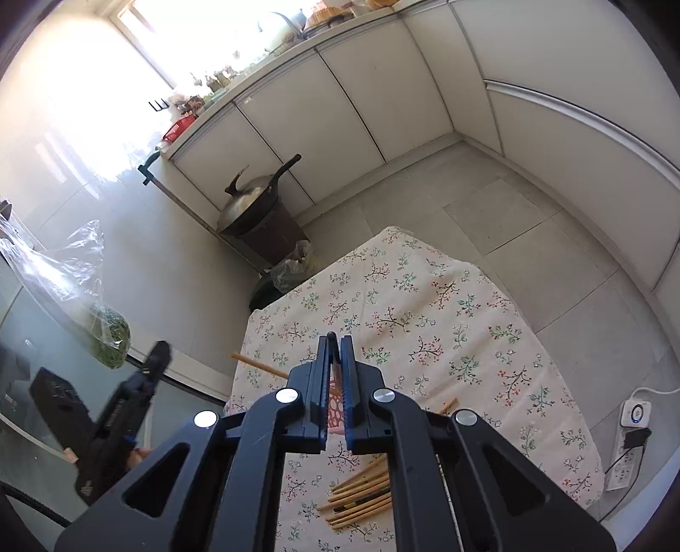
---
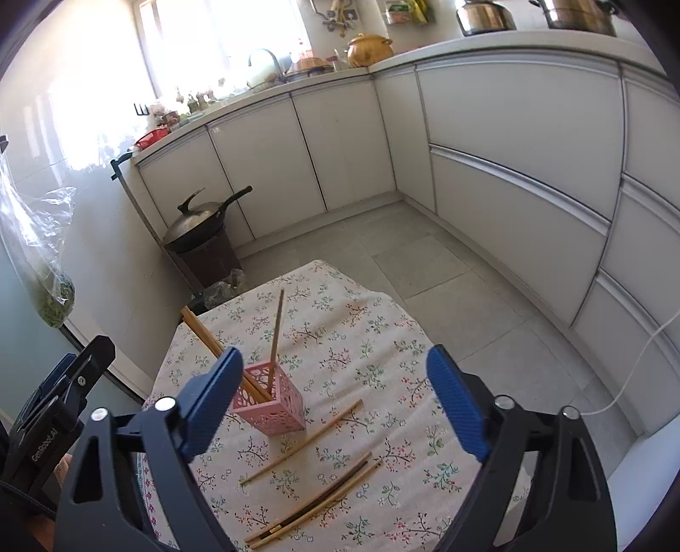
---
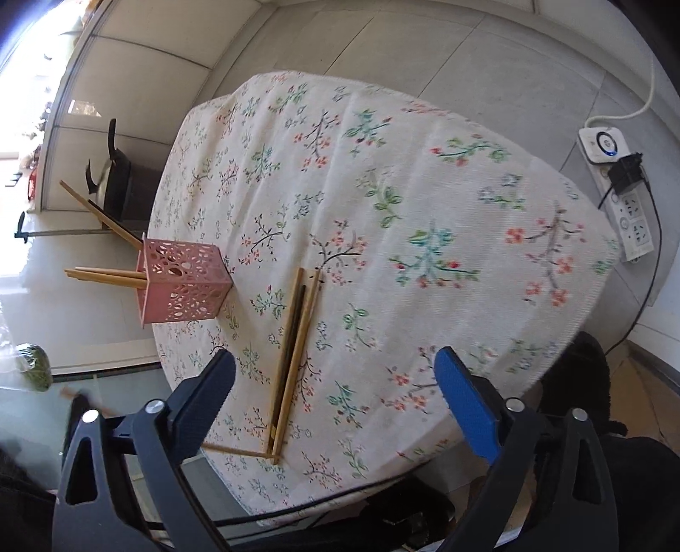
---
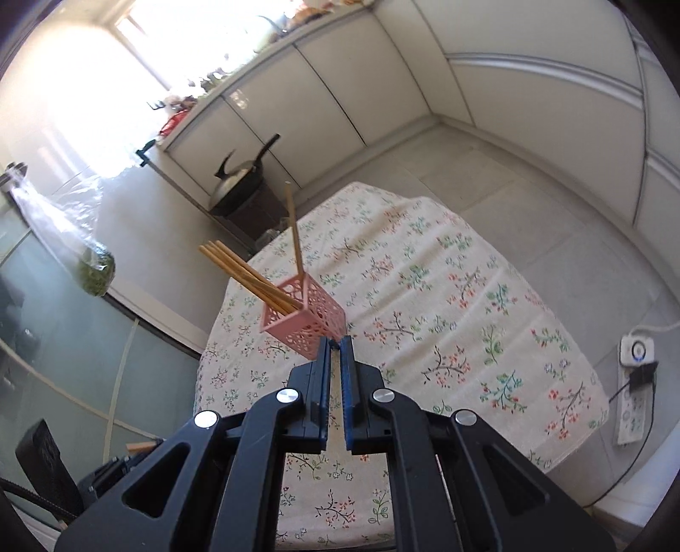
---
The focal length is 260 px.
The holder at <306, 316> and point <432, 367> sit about 16.2 cm from each other.
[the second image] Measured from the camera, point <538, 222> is 51.7 cm away.
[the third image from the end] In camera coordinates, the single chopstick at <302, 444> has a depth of 33.5 cm.
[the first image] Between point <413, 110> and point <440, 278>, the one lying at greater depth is point <413, 110>.
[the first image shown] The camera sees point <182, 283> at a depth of 79.3 cm.
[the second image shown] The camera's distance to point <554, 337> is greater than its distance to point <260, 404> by 27.2 cm.
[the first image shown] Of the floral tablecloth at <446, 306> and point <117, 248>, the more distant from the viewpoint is point <117, 248>.
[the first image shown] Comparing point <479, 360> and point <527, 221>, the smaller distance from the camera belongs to point <479, 360>.
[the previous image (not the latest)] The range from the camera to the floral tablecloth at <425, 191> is 15.9 cm.
